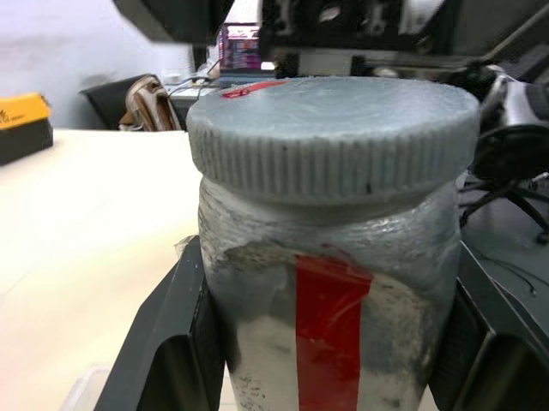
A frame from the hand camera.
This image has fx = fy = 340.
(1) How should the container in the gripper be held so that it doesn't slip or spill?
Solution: Keep it upright and grip it firmly around its sides, without squeezing too hard.
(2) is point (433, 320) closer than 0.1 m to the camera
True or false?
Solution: true
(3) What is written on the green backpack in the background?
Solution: The bag in the background is brown and tan rather than green, and no writing can be made out on it.
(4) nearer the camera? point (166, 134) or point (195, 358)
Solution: point (195, 358)
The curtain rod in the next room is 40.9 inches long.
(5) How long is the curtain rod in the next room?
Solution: The curtain rod is 40.9 inches long.
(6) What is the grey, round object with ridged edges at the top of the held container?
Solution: It is a screw-on lid.
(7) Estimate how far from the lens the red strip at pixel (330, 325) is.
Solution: 0.06 m
